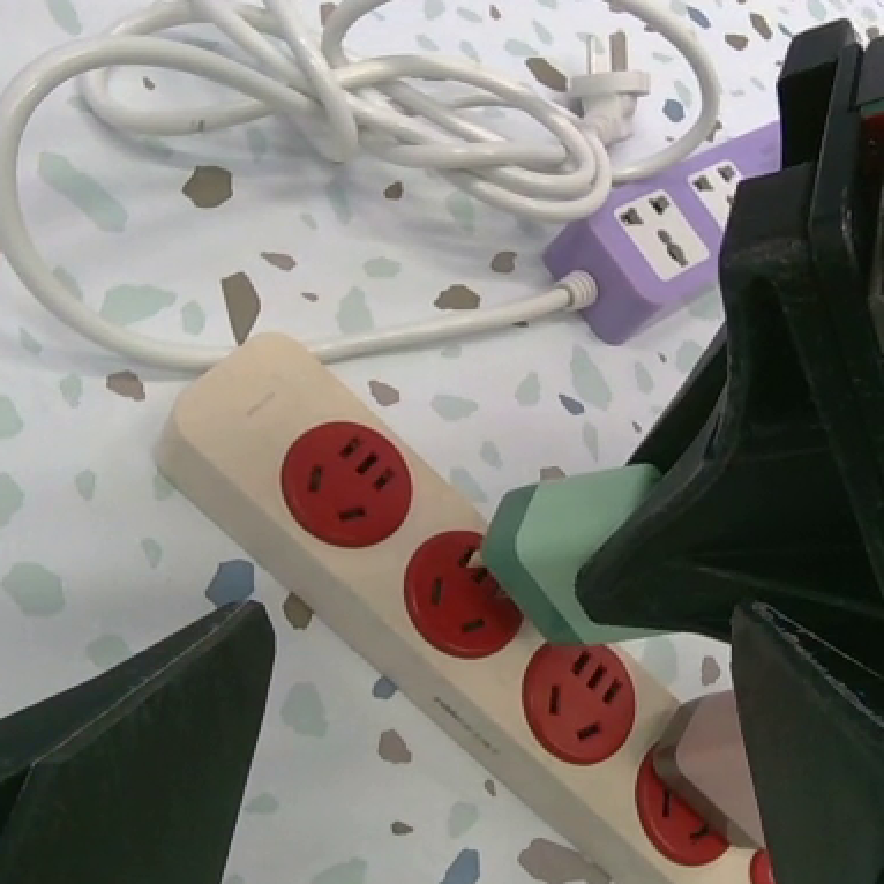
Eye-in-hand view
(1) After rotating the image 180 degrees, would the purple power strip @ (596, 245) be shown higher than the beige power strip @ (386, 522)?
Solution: no
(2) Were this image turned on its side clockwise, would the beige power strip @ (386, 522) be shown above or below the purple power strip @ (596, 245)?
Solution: above
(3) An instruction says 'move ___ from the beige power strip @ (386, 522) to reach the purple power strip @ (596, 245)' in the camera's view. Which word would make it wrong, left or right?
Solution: left
